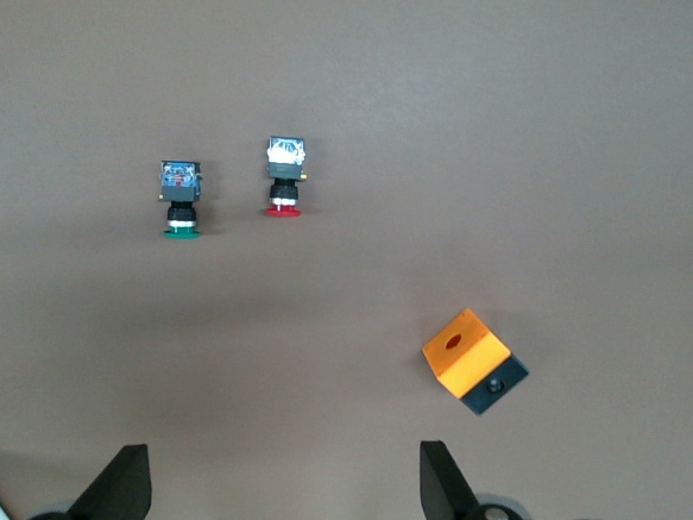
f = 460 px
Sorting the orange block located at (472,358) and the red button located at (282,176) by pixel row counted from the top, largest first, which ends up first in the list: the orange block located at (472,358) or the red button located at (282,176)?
the orange block
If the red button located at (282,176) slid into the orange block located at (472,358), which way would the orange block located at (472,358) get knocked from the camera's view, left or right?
right
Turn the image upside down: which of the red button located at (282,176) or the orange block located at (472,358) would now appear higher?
the orange block
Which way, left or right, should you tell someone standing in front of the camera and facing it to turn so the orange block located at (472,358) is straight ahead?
left
